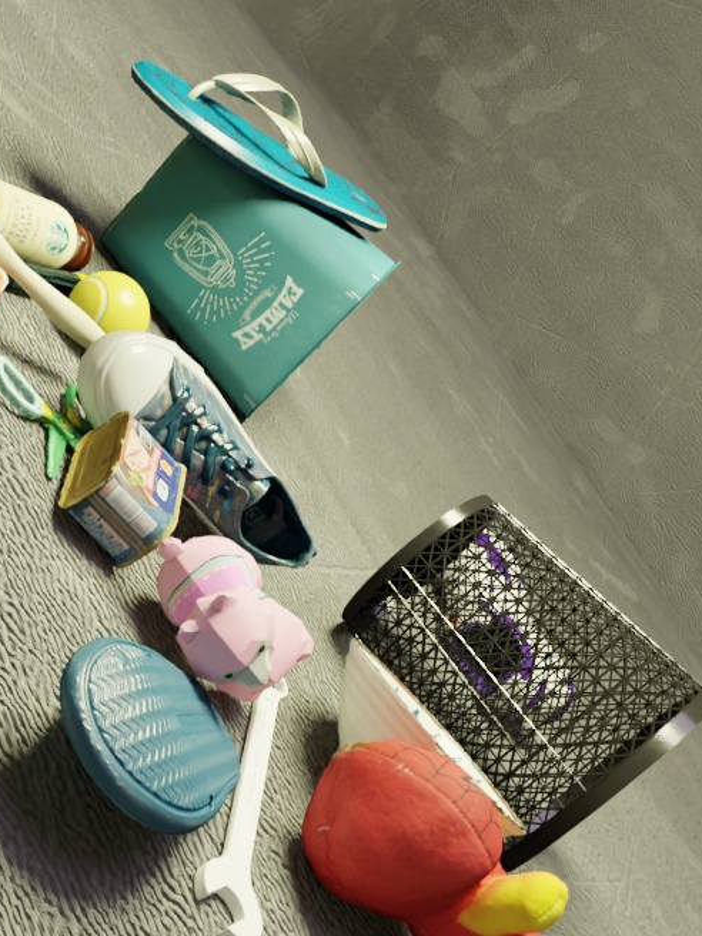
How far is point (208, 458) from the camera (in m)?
0.902
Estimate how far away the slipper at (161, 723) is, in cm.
69.3
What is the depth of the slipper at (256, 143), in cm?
117.0
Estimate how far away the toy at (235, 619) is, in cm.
81.0
